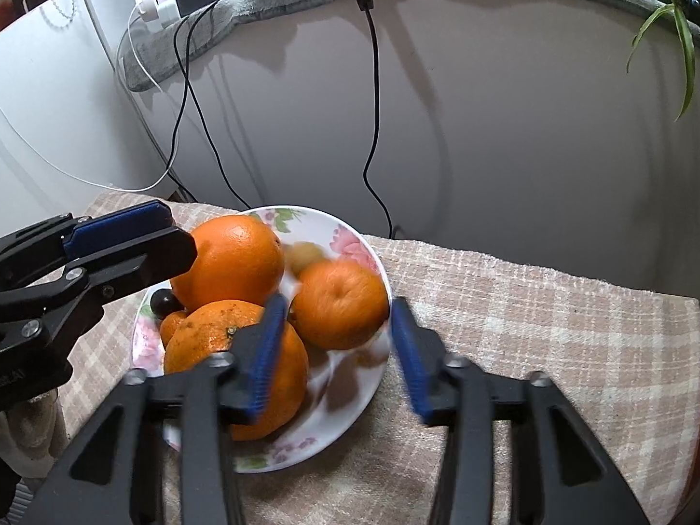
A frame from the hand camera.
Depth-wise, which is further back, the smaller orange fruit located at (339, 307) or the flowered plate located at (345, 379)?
The flowered plate.
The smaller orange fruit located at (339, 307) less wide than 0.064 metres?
Yes.
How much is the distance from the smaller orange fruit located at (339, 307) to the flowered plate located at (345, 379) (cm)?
5.4 centimetres.
